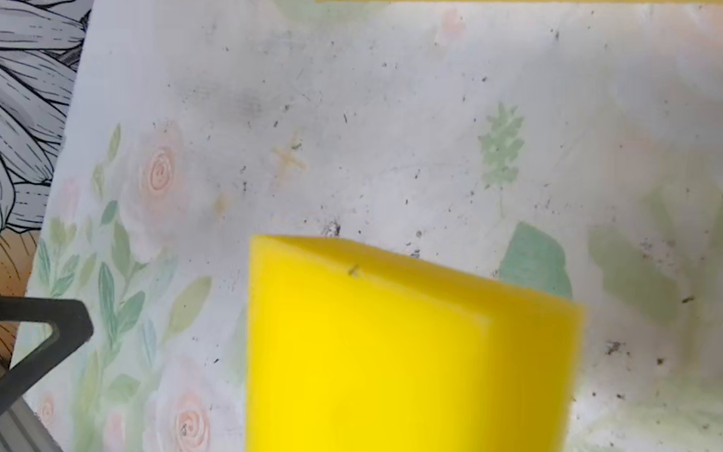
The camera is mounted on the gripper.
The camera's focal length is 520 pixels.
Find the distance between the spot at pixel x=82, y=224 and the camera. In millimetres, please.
489 mm

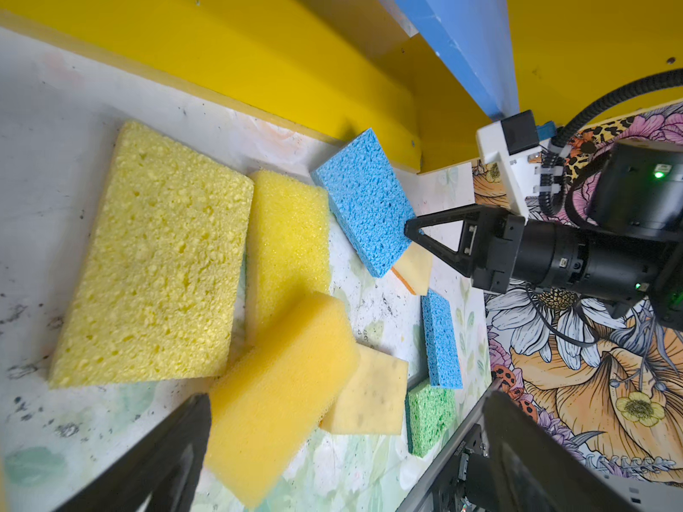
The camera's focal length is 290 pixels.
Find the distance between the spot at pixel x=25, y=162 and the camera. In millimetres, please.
132 mm

